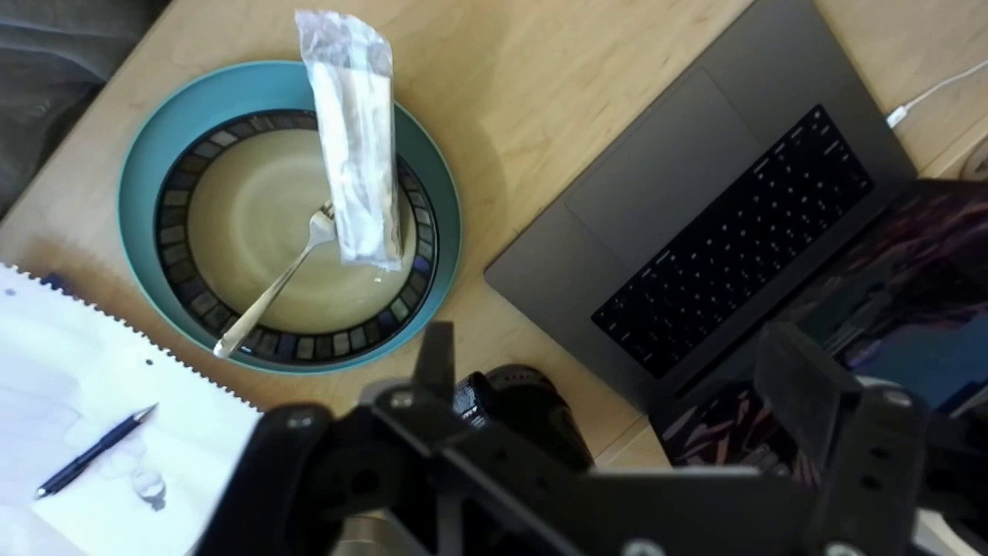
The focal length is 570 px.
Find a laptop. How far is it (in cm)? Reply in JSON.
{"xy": [756, 167], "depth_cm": 50.9}
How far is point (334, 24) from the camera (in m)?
0.333
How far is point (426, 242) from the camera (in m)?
0.444
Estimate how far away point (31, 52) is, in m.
0.364
